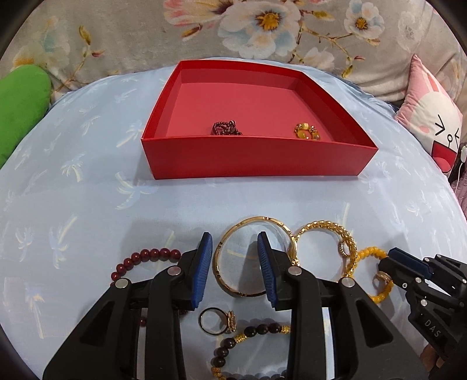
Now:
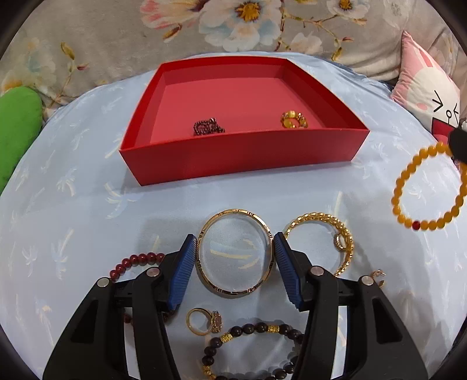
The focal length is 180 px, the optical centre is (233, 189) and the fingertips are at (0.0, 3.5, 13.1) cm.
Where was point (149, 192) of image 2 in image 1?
[164, 187]
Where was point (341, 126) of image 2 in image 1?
[351, 142]
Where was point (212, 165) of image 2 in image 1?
[231, 166]
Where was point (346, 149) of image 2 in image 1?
[353, 164]
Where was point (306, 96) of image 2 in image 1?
[317, 110]
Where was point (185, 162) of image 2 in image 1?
[203, 159]
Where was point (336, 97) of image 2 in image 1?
[347, 113]
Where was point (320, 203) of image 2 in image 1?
[330, 212]
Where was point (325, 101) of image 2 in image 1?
[337, 117]
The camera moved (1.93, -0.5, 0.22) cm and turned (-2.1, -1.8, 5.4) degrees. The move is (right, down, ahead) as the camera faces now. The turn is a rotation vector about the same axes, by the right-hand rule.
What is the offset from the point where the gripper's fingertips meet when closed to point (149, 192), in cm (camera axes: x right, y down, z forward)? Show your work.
In image 1: (164, 187)
Lens distortion: too large to triangulate
Estimated depth ≈ 14.7 cm
Right of the camera ≈ -7.5 cm
Down from the camera ≈ 0.3 cm
Offset = (right, down, depth) - fingertips = (-7.5, 0.3, 14.7) - (0.0, 3.5, 13.1) = (-7.5, -3.2, 1.6) cm
Between the fingers? no
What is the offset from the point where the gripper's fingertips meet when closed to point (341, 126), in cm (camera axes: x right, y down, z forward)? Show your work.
In image 1: (351, 142)
Lens distortion: too large to triangulate
Estimated depth ≈ 18.6 cm
Right of the camera ≈ 13.6 cm
Down from the camera ≈ -7.9 cm
Offset = (right, down, depth) - fingertips = (13.6, -7.9, 18.6) - (0.0, 3.5, 13.1) = (13.6, -11.4, 5.5) cm
Between the fingers? no
